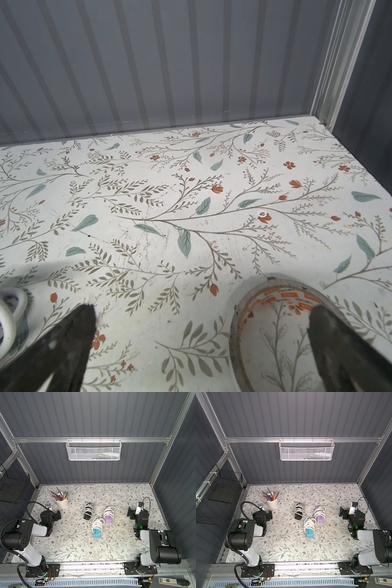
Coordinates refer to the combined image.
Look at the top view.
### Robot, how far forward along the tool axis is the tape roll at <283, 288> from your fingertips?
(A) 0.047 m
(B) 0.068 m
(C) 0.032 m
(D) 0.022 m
B

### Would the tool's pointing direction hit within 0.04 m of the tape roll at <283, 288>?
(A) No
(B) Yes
A

